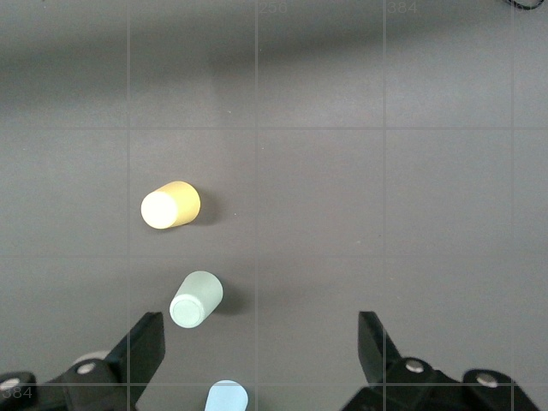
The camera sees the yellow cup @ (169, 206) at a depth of 19.3 inches.
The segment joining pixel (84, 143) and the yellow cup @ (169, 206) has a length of 8.7 inches.
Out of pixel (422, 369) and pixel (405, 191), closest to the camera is pixel (422, 369).
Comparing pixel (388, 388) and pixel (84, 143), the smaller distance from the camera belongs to pixel (388, 388).
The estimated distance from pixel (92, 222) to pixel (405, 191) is 21.7 inches.
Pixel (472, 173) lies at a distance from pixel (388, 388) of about 21.2 inches.
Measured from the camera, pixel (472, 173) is 21.2 inches away.
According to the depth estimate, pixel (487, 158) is 21.0 inches from the camera.
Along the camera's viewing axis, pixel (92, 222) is 23.3 inches out.
